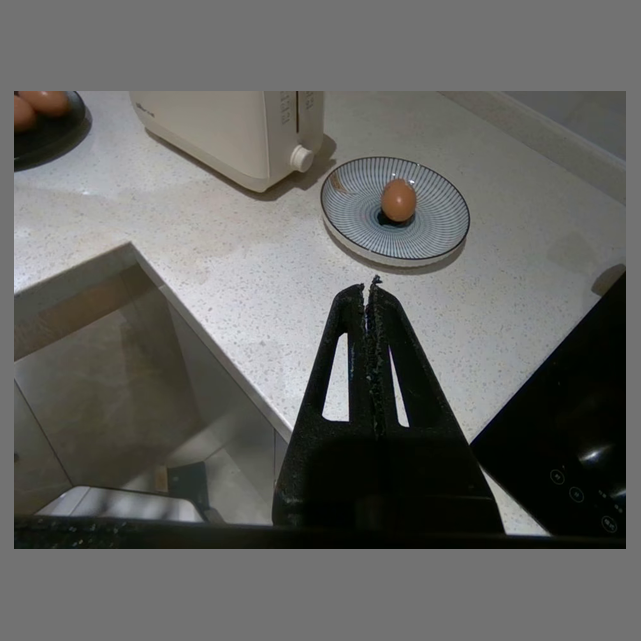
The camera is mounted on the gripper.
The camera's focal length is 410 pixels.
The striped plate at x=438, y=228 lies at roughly 0.503 m from the camera.
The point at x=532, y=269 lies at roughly 0.499 m from the camera.
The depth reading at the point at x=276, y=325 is 0.416 m.
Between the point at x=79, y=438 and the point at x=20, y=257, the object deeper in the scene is the point at x=79, y=438.
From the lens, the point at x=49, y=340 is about 1.307 m away.
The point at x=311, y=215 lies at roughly 0.511 m from the camera.
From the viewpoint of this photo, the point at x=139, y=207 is 0.488 m away.
